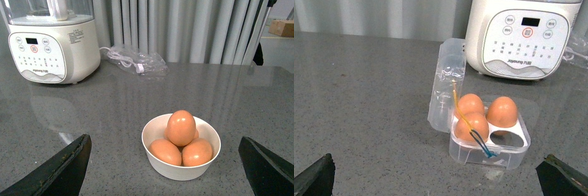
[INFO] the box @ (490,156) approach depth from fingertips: 0.160 m
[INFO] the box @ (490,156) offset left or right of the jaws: right: 0.085 m
